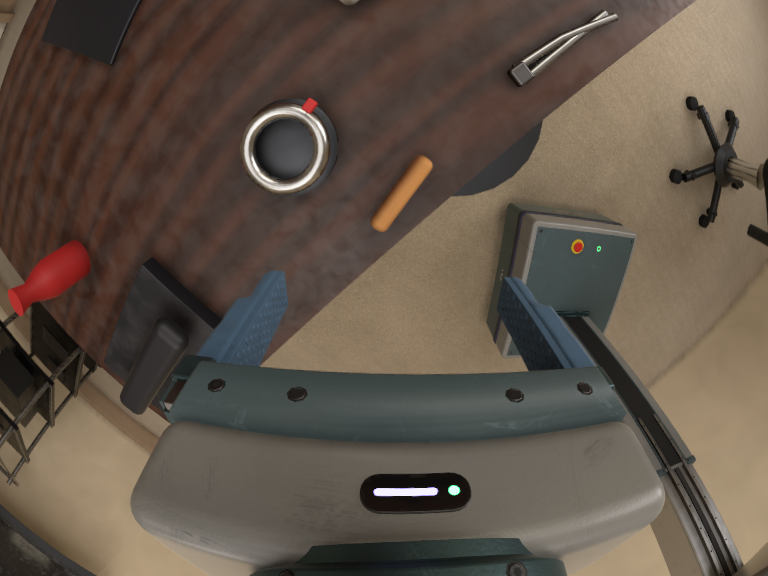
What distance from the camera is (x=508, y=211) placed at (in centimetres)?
105.1

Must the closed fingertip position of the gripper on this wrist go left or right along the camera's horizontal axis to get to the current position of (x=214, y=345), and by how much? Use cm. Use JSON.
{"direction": "left", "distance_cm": 6.4}

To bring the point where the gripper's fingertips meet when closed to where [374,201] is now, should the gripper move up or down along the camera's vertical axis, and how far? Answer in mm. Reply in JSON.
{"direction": "up", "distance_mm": 102}

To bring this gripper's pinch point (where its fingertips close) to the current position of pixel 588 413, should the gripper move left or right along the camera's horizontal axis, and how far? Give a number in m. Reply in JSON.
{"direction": "right", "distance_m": 0.043}

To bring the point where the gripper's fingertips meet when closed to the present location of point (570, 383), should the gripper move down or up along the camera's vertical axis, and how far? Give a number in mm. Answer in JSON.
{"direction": "down", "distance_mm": 23}

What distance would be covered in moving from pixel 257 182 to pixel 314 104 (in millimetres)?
104

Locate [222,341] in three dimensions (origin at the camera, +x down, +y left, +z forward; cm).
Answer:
(1.9, 5.7, 10.3)

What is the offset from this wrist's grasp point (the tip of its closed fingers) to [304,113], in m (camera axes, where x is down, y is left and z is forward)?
(-0.175, 0.085, 0.122)

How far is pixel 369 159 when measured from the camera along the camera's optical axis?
345 millimetres

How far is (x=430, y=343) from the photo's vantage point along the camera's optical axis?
1381mm

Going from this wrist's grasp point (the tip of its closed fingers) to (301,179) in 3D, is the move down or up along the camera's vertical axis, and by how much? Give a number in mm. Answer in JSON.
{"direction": "up", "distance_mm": 114}

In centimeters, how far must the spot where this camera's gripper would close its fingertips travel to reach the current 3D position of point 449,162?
24.1

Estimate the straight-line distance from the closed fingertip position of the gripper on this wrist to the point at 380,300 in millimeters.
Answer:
1119

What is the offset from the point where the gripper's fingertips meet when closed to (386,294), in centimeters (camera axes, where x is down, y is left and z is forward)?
(2.4, -0.4, 110.5)

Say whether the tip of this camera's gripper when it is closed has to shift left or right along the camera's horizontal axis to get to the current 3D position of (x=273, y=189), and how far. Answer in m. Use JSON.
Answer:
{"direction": "left", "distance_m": 0.123}

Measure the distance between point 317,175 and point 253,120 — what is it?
0.303ft

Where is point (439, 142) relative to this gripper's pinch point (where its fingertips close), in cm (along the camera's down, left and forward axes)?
(-16.4, -5.7, 17.1)

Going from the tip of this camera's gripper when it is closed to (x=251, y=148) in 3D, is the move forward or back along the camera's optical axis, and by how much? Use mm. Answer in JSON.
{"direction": "forward", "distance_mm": 139}

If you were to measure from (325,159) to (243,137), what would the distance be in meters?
0.093

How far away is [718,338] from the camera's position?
1.295 meters
